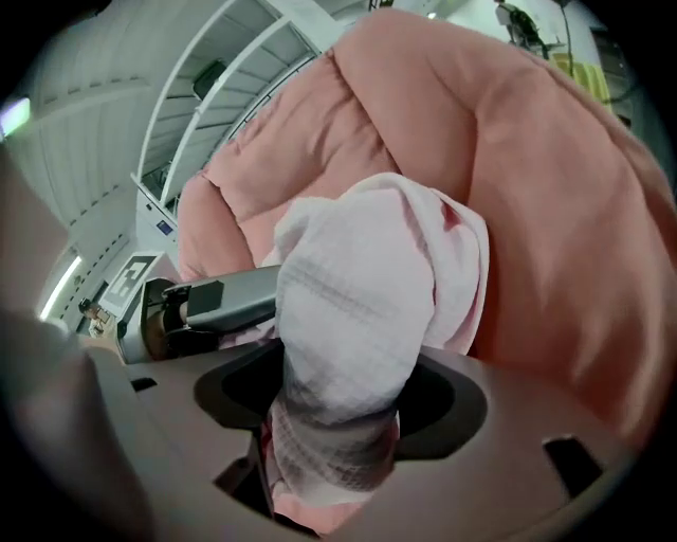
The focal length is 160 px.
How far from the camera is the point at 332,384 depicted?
5.7 cm

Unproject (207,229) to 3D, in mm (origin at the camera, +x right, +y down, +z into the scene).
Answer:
(-285, -79, 292)

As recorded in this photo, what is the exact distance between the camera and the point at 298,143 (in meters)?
0.217

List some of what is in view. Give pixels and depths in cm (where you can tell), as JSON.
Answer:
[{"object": "salmon-pink quilted seat cushion", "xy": [550, 212]}, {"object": "pale pink waffle-weave cloth", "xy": [370, 307], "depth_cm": 5.7}]

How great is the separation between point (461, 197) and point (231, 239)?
405mm

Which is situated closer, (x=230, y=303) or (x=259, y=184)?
(x=230, y=303)

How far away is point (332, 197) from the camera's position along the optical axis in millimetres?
241

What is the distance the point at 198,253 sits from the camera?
0.280 meters

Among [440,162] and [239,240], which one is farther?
[239,240]

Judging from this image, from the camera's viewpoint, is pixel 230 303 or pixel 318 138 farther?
pixel 318 138

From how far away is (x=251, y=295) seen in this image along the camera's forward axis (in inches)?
3.12

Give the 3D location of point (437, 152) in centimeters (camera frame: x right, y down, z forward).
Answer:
(9.5, -10.6, 11.7)

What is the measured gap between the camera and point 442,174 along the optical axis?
0.412 ft

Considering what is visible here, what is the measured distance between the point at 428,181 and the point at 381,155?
0.084m

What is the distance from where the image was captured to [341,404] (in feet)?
0.179

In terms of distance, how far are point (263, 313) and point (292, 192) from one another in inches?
10.16

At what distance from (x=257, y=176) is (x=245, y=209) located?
8.0 centimetres

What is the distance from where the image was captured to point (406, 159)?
0.517ft
